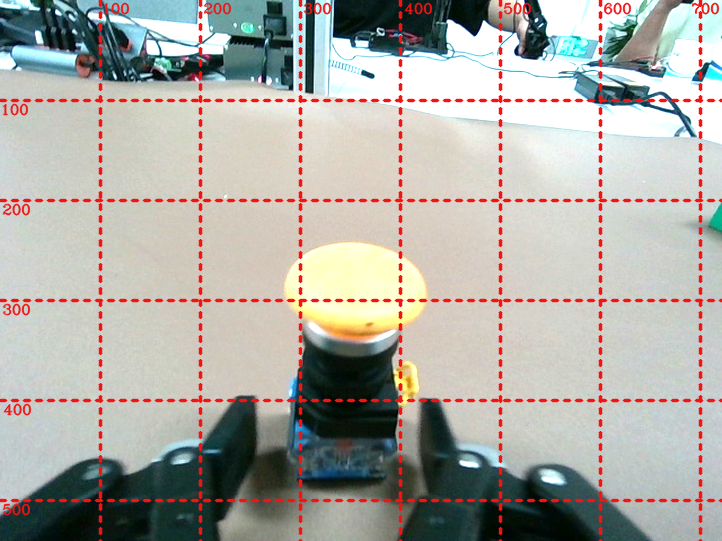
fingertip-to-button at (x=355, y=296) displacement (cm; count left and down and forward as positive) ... [-0.8, -6.1, -4.7]
